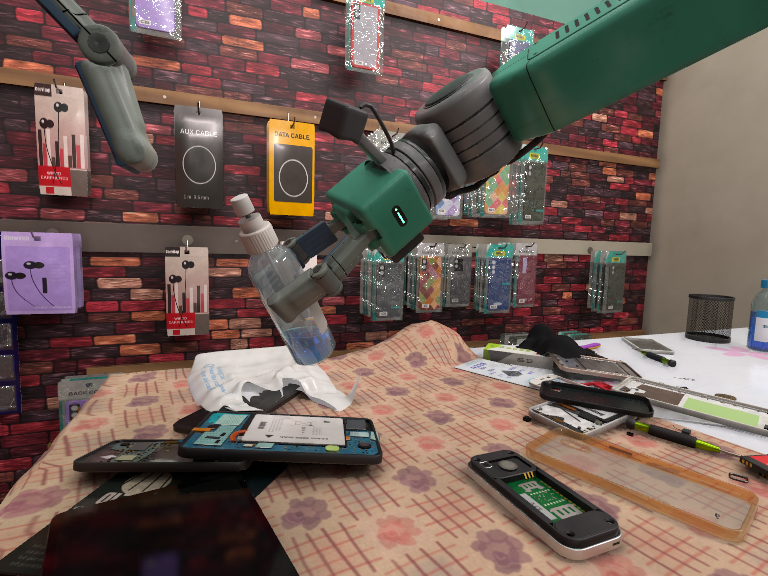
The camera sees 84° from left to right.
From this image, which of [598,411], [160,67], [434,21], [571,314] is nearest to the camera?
[598,411]

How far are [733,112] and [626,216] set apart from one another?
1.477 ft

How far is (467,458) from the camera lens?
0.387 metres

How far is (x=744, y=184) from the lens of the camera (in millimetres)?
1418

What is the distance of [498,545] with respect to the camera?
27.5 centimetres

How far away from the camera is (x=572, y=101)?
31.2cm

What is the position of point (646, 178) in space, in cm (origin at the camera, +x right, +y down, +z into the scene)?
(103.2, -43.0, 168.6)

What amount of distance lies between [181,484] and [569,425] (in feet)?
1.203

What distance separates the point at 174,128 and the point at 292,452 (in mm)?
947

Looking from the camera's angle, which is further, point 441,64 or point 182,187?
point 441,64

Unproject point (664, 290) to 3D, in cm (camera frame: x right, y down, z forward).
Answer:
(109.5, 1.0, 167.5)

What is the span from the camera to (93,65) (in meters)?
0.169

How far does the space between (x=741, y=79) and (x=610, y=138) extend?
0.407 meters

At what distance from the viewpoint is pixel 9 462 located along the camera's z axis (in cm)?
101.7

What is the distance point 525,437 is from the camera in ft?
1.420

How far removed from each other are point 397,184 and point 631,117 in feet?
5.566

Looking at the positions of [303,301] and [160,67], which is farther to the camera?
[160,67]

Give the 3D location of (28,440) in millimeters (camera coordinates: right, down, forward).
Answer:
(-851, 365, 1027)

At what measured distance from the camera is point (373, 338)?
1.329m

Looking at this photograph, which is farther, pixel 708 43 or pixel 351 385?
pixel 351 385

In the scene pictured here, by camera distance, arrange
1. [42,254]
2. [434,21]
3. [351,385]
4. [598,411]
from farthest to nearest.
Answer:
1. [434,21]
2. [42,254]
3. [351,385]
4. [598,411]

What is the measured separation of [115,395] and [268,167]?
0.727 meters

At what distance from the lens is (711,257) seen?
1515 millimetres
